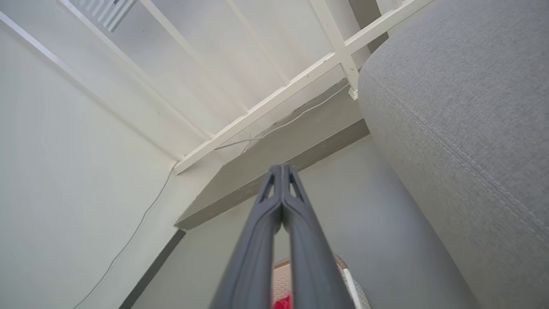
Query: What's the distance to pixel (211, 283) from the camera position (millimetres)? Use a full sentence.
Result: Along the camera's viewing axis, pixel (211, 283) is 693 mm out.
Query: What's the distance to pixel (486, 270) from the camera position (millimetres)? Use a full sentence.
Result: Along the camera's viewing axis, pixel (486, 270) is 180 mm out.
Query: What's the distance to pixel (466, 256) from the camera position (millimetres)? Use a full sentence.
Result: Along the camera's viewing axis, pixel (466, 256) is 213 mm out.
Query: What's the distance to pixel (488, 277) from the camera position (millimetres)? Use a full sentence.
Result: Along the camera's viewing axis, pixel (488, 277) is 180 mm out.
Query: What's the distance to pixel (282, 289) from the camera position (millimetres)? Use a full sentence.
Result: Along the camera's viewing axis, pixel (282, 289) is 441 mm out.
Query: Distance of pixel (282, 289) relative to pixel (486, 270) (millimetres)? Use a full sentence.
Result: The segment joining pixel (486, 270) and pixel (282, 289) has a length of 364 mm.
